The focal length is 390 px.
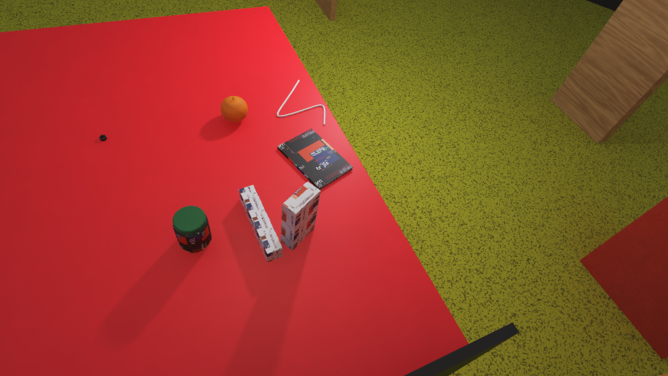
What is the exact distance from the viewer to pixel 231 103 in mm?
1128

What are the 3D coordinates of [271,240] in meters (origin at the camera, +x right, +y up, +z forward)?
(-0.144, -0.122, 0.914)

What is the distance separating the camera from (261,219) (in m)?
0.945

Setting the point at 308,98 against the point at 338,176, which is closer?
the point at 338,176

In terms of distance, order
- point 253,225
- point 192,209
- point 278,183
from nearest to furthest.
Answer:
point 192,209 → point 253,225 → point 278,183

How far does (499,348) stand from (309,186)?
112.3 cm

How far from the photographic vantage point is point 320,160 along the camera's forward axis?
3.684 ft

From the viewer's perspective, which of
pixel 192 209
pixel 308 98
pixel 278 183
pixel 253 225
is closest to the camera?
pixel 192 209

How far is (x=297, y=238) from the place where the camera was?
93.1 centimetres

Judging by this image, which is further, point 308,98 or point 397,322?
point 308,98

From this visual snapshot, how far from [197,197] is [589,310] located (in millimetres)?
1638

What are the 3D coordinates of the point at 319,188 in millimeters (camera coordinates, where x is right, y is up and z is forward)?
(-40, -1, 1064)

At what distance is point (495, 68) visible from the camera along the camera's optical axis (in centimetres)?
264.2

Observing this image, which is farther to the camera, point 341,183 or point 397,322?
point 341,183

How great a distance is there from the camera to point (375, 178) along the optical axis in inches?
76.15

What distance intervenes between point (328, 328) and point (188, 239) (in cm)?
36.1

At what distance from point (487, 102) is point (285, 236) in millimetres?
1930

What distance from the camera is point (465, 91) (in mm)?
2447

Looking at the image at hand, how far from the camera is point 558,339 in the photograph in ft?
5.115

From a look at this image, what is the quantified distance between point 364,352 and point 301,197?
0.354 meters

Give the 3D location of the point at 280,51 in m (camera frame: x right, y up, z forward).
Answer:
(-0.194, 0.490, 1.420)

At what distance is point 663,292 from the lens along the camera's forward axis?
149.1 centimetres

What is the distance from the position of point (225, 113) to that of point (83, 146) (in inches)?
15.01
